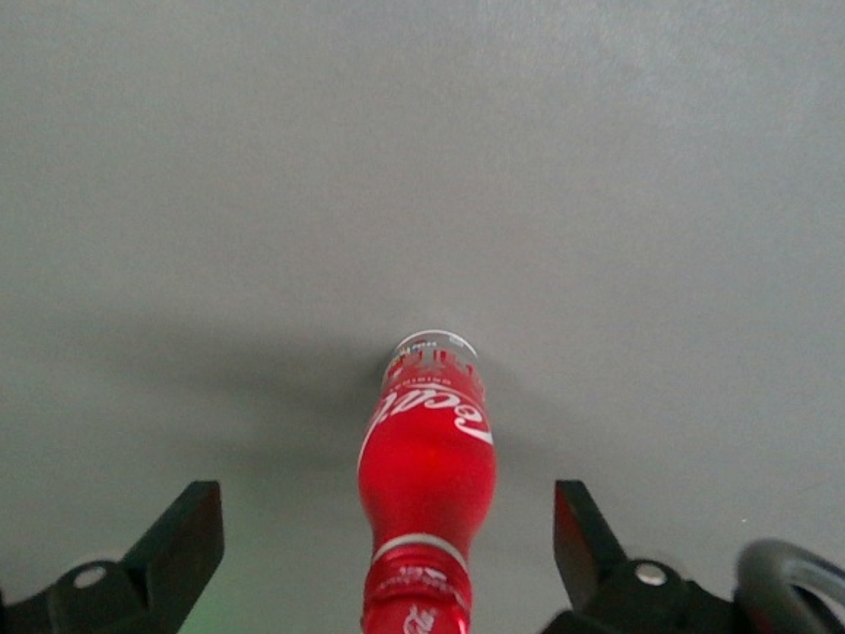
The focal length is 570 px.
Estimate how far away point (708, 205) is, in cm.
29.9
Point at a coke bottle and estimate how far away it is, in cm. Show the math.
Position in the image: (428, 450)
Endpoints: (360, 489), (492, 489)
Size in the image = 492 - 360 = 132 px
True size ≈ 4.1 cm
Distance from the camera = focal length · true size / size in the image = 570 · 4.1 / 132 = 17.7 cm
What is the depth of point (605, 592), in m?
0.091
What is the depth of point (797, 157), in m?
0.292
